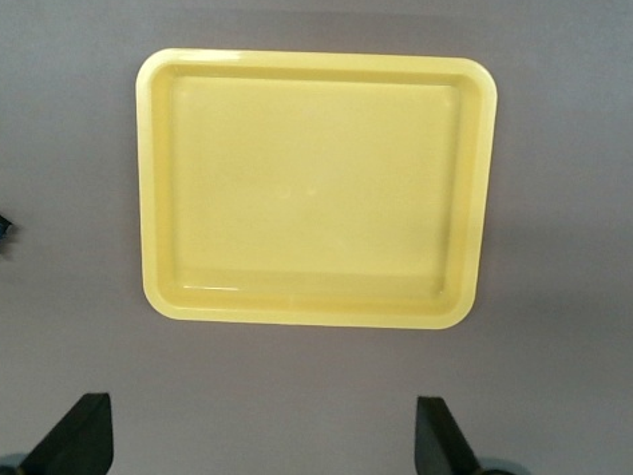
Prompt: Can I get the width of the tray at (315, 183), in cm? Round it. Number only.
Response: 33

